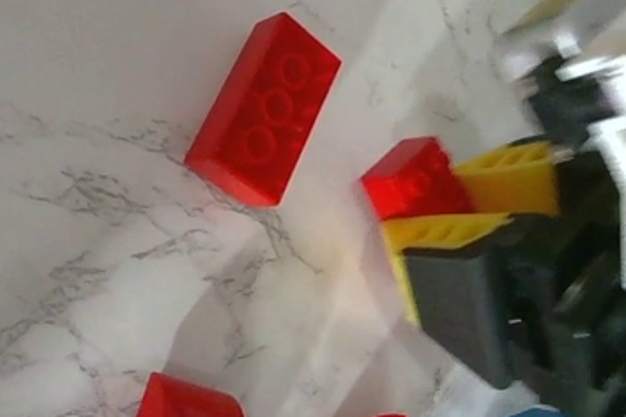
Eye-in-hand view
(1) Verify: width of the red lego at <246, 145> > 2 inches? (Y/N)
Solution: N
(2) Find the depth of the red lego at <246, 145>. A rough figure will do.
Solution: 9 inches
